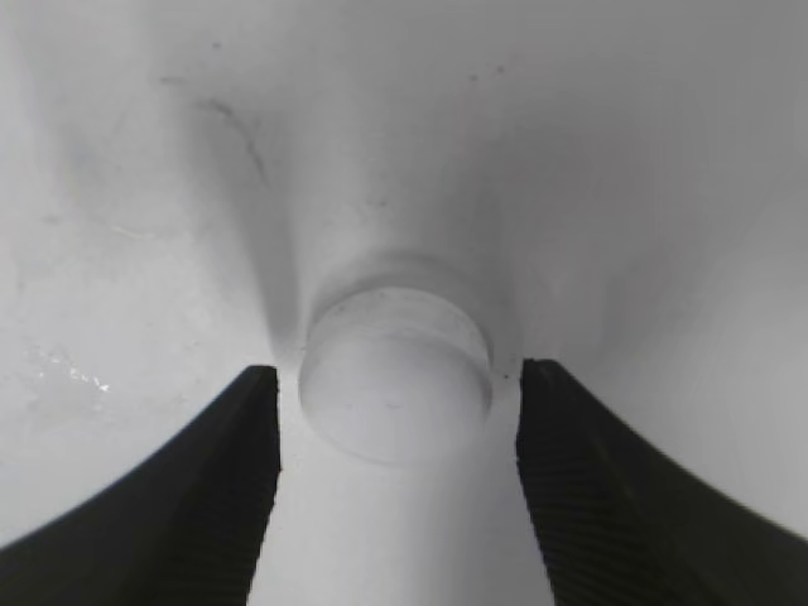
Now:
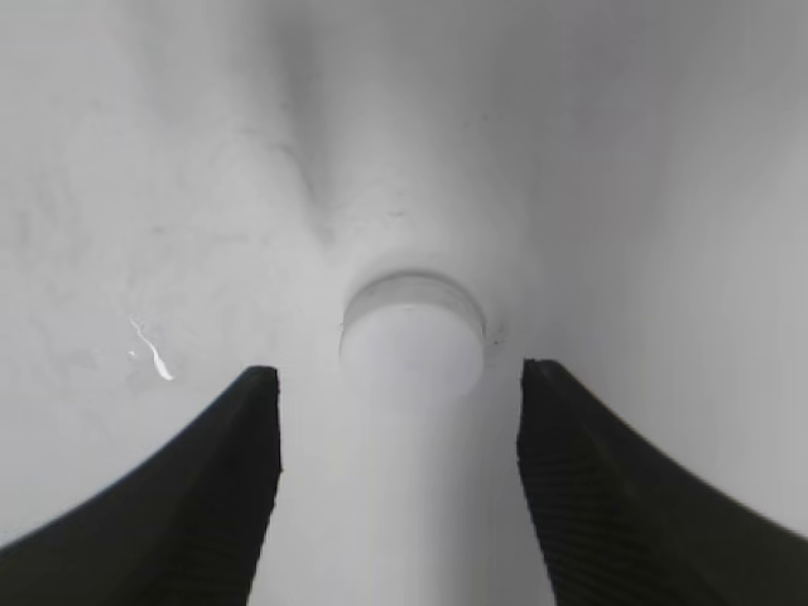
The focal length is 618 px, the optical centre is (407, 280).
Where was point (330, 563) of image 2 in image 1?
out of view
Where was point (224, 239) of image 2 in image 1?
[143, 233]
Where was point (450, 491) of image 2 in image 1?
[440, 551]
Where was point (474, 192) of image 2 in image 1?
[480, 176]
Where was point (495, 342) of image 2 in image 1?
[502, 374]
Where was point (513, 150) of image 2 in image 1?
[536, 118]
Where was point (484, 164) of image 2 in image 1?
[495, 137]
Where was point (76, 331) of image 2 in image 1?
out of view
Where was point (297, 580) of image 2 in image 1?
out of view
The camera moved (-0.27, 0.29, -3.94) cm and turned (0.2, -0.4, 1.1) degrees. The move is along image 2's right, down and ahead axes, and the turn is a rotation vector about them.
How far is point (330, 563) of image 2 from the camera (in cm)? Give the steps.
Same point in image 1: out of view, so can't triangulate
Estimated depth ≈ 22.9 cm
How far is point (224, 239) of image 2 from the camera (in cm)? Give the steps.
Same point in image 1: (143, 233)
Lens distortion: small
Without the rotation = (143, 233) rotated by (-0.2, 0.4, -1.1) degrees = (147, 240)
Shift in x = 147 - 224 = -77 px
Pixels from centre = 147 - 407 = -260 px
Depth = (focal length · move right - pixels from centre · move ahead) / shift = (618 · (-0.27) - (-260) · (-3.94)) / (-77) = (-166.86 - 1024.4) / (-77) = -1191.26 / (-77) = 15.5 cm
